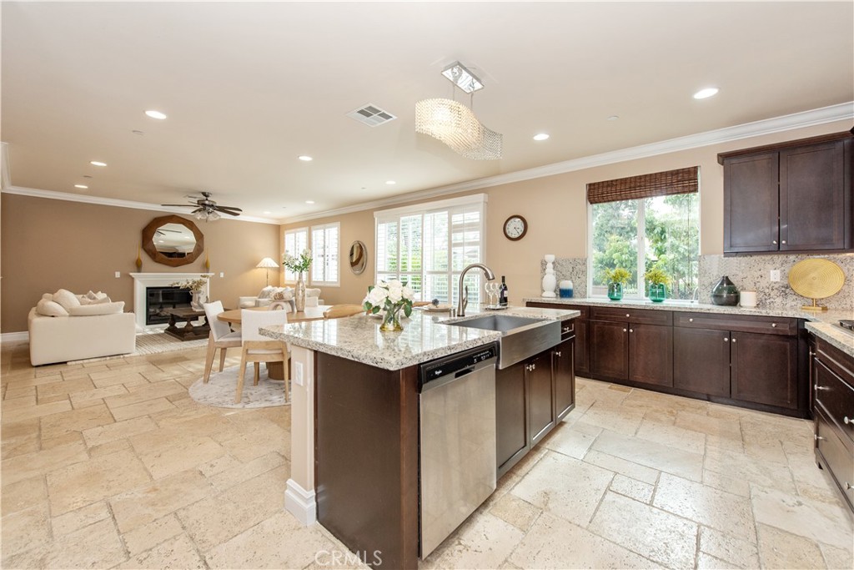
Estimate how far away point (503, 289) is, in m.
3.34
